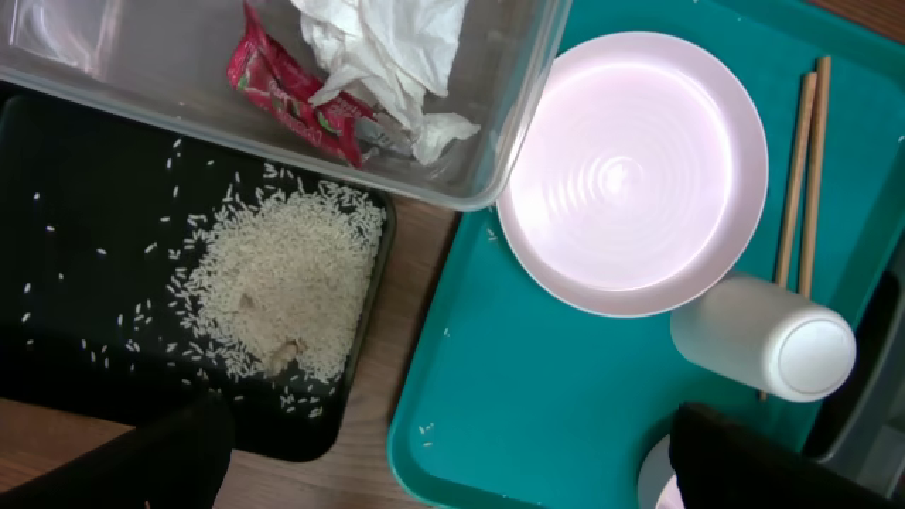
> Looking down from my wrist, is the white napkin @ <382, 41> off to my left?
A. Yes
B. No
A.
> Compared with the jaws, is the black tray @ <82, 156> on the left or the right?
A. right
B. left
B.
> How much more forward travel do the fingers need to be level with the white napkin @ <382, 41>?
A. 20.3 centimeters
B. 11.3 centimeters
A.
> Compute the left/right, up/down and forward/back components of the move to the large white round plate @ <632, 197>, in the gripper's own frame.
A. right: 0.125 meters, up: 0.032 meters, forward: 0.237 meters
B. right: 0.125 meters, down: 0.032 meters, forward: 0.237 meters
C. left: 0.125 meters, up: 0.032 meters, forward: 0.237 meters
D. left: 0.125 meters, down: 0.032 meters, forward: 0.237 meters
B.
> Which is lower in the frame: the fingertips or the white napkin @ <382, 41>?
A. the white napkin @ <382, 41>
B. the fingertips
B.
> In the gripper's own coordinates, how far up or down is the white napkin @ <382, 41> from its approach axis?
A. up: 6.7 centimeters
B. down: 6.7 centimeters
A.
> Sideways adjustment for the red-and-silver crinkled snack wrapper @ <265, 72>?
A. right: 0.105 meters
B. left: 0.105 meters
B.
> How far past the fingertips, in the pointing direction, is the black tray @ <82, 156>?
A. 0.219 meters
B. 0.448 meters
A.
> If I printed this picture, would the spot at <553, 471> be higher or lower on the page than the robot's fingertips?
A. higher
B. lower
B.
